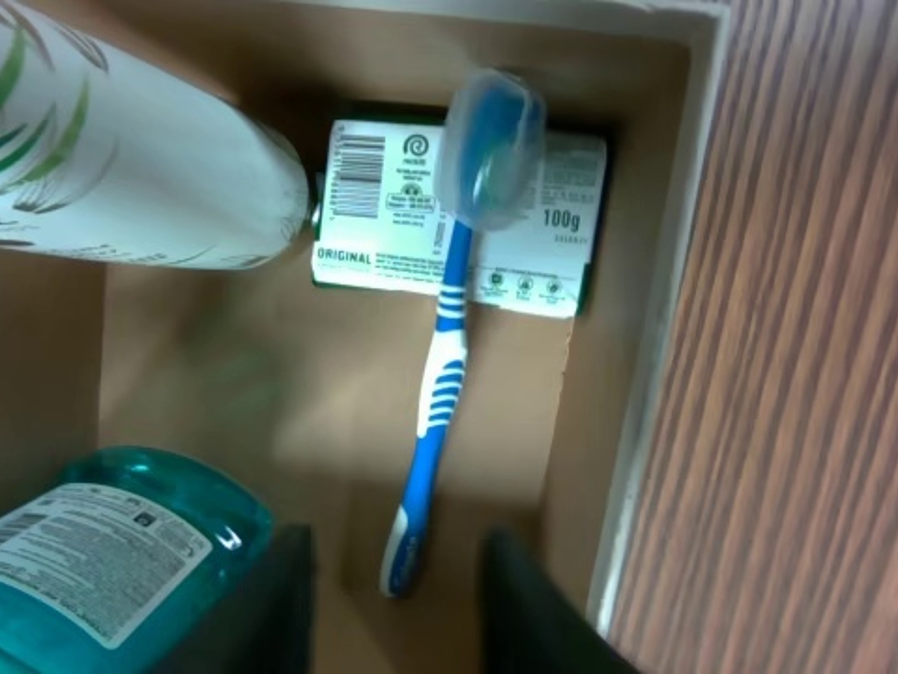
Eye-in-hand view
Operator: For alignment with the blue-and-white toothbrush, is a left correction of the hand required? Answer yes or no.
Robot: no
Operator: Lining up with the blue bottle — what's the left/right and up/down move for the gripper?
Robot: left 8.2 cm and down 5.1 cm
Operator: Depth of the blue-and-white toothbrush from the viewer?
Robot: 14.8 cm
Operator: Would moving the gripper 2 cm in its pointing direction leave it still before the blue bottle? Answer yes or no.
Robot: yes
